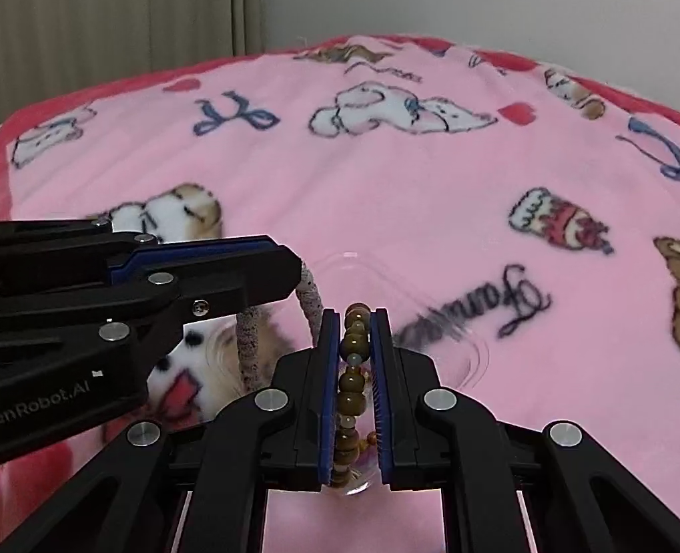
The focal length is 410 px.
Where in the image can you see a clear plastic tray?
[462, 354]

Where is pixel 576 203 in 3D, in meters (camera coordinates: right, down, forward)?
(0.252, -0.071, 0.381)

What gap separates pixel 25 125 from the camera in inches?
20.95

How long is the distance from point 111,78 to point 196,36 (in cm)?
47.1

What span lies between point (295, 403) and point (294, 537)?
0.443 feet

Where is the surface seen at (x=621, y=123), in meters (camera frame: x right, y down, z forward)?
(0.505, -0.255, 0.567)

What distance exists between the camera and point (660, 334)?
0.243 meters

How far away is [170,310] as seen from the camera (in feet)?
0.321

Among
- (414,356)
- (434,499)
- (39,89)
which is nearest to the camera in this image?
(414,356)

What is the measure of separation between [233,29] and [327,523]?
2.148 metres

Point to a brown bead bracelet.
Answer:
[353,381]

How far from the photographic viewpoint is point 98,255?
0.399 feet

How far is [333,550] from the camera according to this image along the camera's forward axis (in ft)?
0.551

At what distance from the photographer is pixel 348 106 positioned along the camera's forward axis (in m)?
0.581

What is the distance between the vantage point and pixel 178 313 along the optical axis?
102 mm

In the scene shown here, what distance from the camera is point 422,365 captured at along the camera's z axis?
9.9cm

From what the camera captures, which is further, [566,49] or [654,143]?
[566,49]

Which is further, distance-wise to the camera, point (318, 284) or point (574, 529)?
point (318, 284)

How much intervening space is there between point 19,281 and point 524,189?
1.432 ft
